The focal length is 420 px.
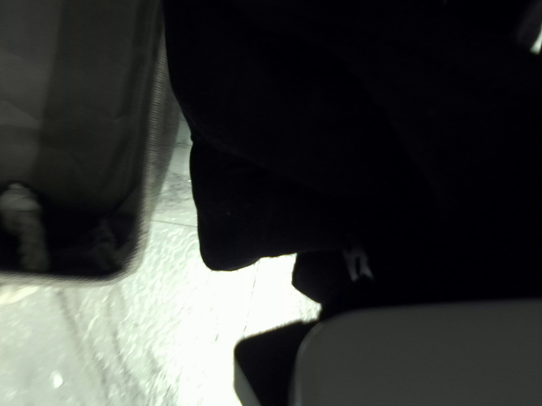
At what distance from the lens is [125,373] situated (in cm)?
38.2

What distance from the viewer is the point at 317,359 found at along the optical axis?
2.78 inches

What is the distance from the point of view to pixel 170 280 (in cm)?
38.9

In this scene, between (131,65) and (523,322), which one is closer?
(523,322)

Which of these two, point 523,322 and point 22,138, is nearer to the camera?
point 523,322

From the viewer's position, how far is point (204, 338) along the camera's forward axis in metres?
0.411

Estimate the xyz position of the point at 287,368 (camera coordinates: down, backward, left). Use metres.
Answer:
(0.036, -0.091, -0.003)

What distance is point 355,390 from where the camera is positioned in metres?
0.065

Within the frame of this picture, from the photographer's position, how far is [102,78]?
0.339 m

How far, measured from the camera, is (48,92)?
12.71 inches

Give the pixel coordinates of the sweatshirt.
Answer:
[364, 151]

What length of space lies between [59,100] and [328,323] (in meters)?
0.324

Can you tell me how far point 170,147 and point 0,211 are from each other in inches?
5.59

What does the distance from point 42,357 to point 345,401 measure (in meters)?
0.368

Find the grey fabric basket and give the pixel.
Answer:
(153, 162)

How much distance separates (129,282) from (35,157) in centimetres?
13.2

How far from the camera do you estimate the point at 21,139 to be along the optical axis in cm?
31.9

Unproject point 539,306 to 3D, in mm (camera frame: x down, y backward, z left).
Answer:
(19, -80, -48)

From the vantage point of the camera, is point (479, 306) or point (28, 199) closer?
point (479, 306)
